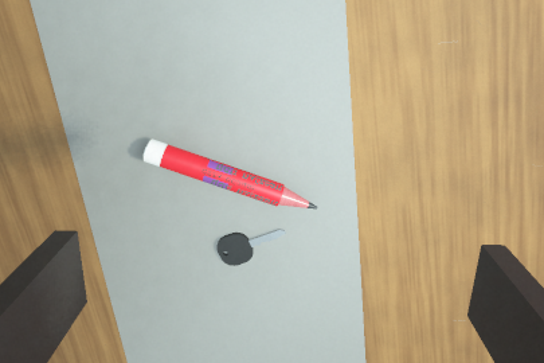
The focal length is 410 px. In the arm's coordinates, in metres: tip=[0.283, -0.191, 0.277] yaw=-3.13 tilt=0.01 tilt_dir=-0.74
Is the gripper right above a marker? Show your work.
Marker: pixel (222, 175)
Going straight down, the gripper lands at: (283, 103)
Error right in the image ≈ -0.041 m
Error up in the image ≈ -0.048 m
Image right, in the arm's axes = (cos(yaw), sin(yaw)) = (cos(-3.13), sin(-3.13)) = (-1.000, -0.012)
Image up, in the arm's axes = (-sin(yaw), cos(yaw)) = (0.012, -1.000)
Move = error right × image right + error up × image up = -0.041 × (-1.000, -0.012) + (-0.048) × (0.012, -1.000) = (0.040, 0.048) m
Goal = tip + move = (0.283, -0.191) + (0.040, 0.048) = (0.323, -0.143) m
Distance to move = √(0.040² + 0.048²) = 0.062 m
Lined up (within 0.02 m)? 0.062 ≥ 0.02, so no
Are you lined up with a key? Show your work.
Key: pixel (242, 246)
Going straight down, the gripper lands at: (283, 103)
Error right in the image ≈ -0.027 m
Error up in the image ≈ -0.112 m
Image right, in the arm's axes = (cos(yaw), sin(yaw)) = (cos(-3.13), sin(-3.13)) = (-1.000, -0.012)
Image up, in the arm's axes = (-sin(yaw), cos(yaw)) = (0.012, -1.000)
Move = error right × image right + error up × image up = -0.027 × (-1.000, -0.012) + (-0.112) × (0.012, -1.000) = (0.026, 0.112) m
Goal = tip + move = (0.283, -0.191) + (0.026, 0.112) = (0.309, -0.079) m
Distance to move = √(0.026² + 0.112²) = 0.115 m
Lined up (within 0.02 m)? 0.115 ≥ 0.02, so no
